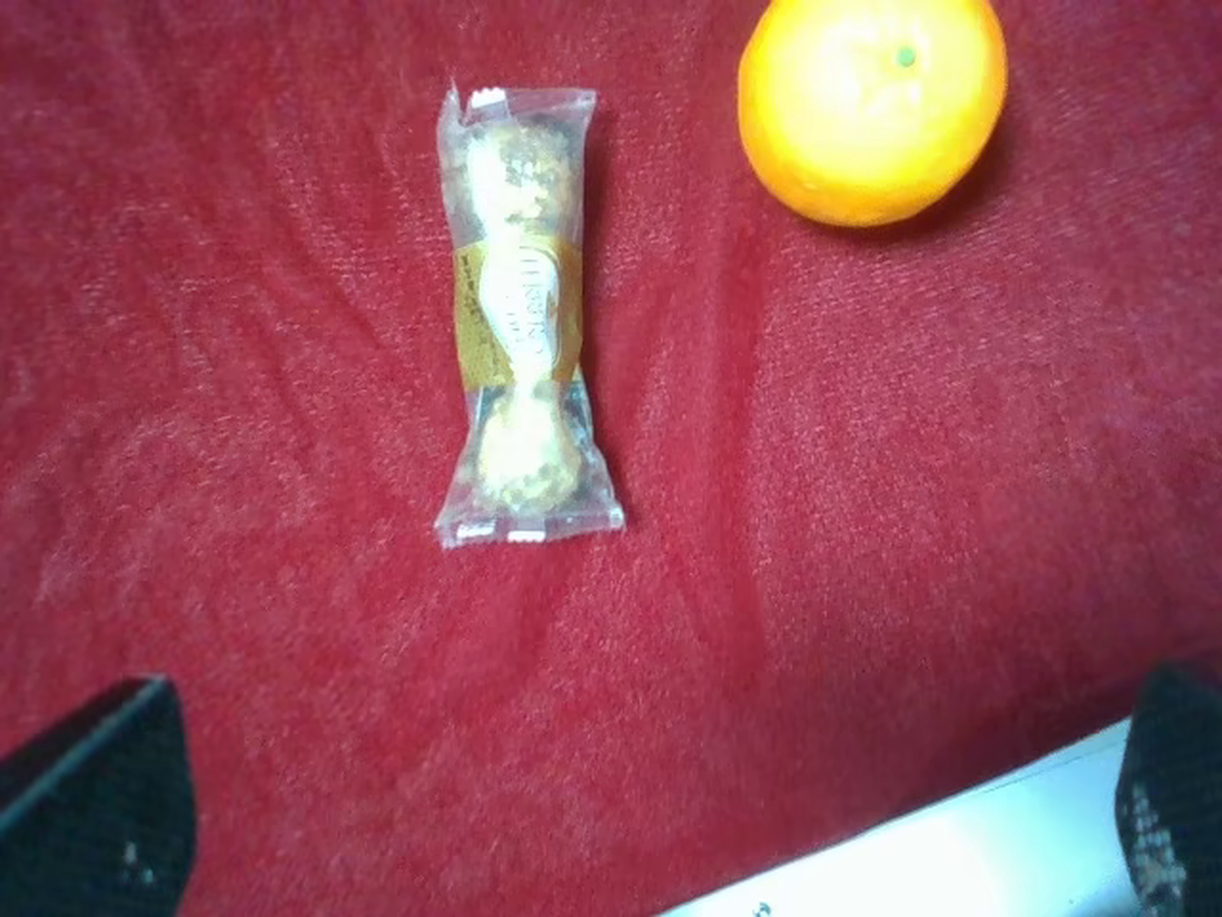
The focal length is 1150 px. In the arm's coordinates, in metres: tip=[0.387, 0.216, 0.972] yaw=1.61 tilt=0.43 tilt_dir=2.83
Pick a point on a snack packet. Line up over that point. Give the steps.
Snack packet: at (520, 316)
Going straight down, the gripper lands at: (510, 561)
Gap right in the picture ≈ 0.001 m
Gap up in the picture ≈ 0.073 m
Picture right, in the arm's axes = (cos(yaw), sin(yaw)) = (cos(1.61), sin(1.61)) = (-0.039, 0.999)
Picture up, in the arm's axes = (-sin(yaw), cos(yaw)) = (-0.999, -0.039)
Move = gap right * picture right + gap up * picture up = 0.001 * (-0.039, 0.999) + 0.073 * (-0.999, -0.039) = (-0.073, -0.002) m
Target = tip + move = (0.387, 0.216) + (-0.073, -0.002) = (0.314, 0.214) m
Distance to move = sqrt((-0.073)^2 + (-0.002)^2) = 0.073 m
Lined up already (within 0.02 m)? 0.073 >= 0.02, so no
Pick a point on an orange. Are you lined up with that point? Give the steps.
Orange: at (873, 100)
Going straight down, the gripper lands at: (510, 561)
Gap right in the picture ≈ 0.094 m
Gap up in the picture ≈ 0.127 m
Picture right, in the arm's axes = (cos(yaw), sin(yaw)) = (cos(1.61), sin(1.61)) = (-0.039, 0.999)
Picture up, in the arm's axes = (-sin(yaw), cos(yaw)) = (-0.999, -0.039)
Move = gap right * picture right + gap up * picture up = 0.094 * (-0.039, 0.999) + 0.127 * (-0.999, -0.039) = (-0.131, 0.089) m
Target = tip + move = (0.387, 0.216) + (-0.131, 0.089) = (0.256, 0.305) m
Distance to move = sqrt((-0.131)^2 + 0.089^2) = 0.158 m
Lined up (within 0.02 m)? 0.158 >= 0.02, so no
